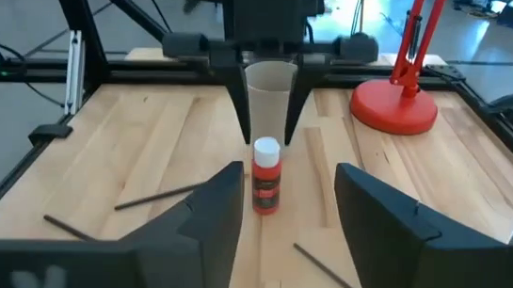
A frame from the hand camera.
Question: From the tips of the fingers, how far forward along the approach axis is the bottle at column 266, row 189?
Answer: 0.207 meters

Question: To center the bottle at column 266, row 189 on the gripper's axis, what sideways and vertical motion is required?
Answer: 0.010 meters left / 0.115 meters down

